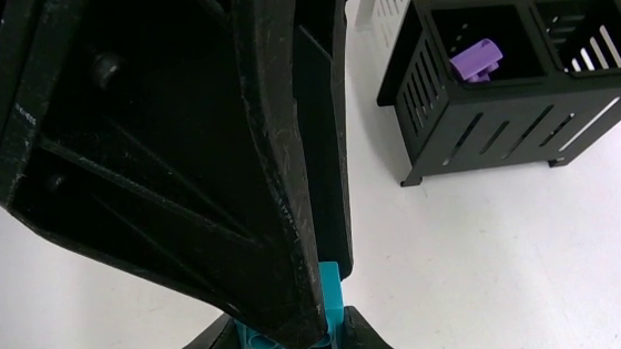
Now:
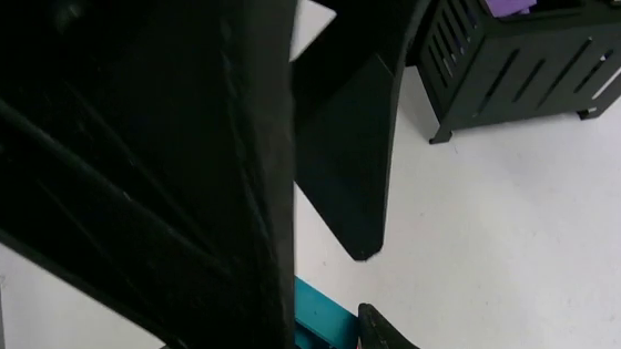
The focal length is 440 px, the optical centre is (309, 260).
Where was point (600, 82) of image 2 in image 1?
[566, 138]
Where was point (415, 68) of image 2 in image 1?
[393, 108]
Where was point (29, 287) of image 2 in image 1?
[5, 316]
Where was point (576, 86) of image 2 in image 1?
[541, 142]
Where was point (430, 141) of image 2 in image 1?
[402, 183]
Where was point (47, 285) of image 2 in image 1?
[23, 314]
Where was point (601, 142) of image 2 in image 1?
[568, 190]
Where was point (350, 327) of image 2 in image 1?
moved
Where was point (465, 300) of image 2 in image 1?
[423, 344]
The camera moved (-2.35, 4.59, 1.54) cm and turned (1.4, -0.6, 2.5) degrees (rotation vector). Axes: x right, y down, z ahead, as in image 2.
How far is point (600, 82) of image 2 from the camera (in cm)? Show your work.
In image 1: (566, 138)
Lens distortion: small
With the camera's turn undone = (566, 138) rotated by (-1.4, 0.6, -2.5) degrees = (565, 138)
Disparity in y = 138 - 82 = 56 px
Pixels from centre = 138 - 260 = -122 px
Depth = (focal length × move down - pixels from centre × move ahead) / disparity = (440 × 4.59 - (-122) × 1.54) / 56 = (2019.6 - (-187.88)) / 56 = 2207.48 / 56 = 39.4 cm
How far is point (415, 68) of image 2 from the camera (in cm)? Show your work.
In image 1: (393, 108)
Lens distortion: small
With the camera's turn undone = (393, 108) rotated by (-1.4, 0.6, -2.5) degrees = (391, 116)
Disparity in y = 116 - 68 = 48 px
Pixels from centre = 116 - 260 = -144 px
Depth = (focal length × move down - pixels from centre × move ahead) / disparity = (440 × 4.59 - (-144) × 1.54) / 48 = (2019.6 - (-221.76)) / 48 = 2241.36 / 48 = 46.7 cm
